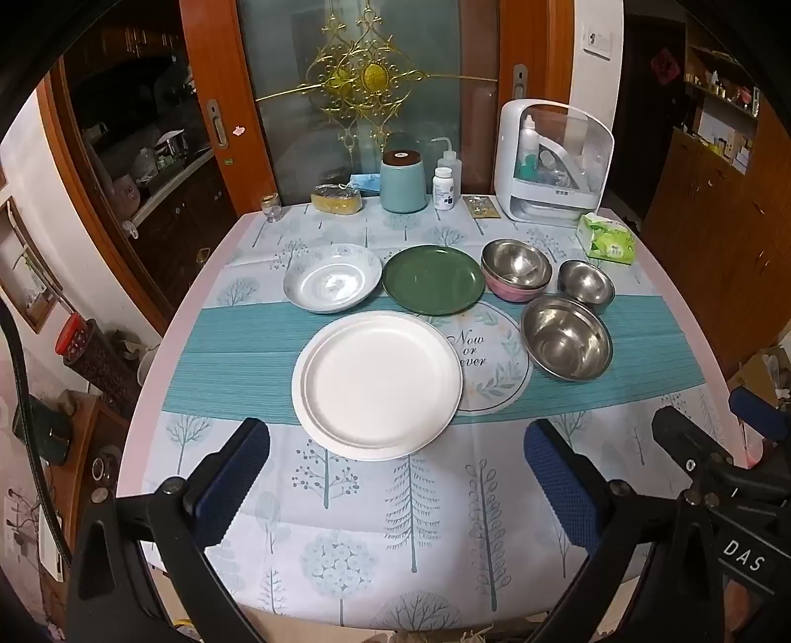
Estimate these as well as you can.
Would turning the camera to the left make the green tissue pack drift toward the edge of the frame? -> yes
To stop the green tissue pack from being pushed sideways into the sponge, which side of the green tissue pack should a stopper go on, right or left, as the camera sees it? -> left
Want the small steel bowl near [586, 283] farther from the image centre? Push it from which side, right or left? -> left
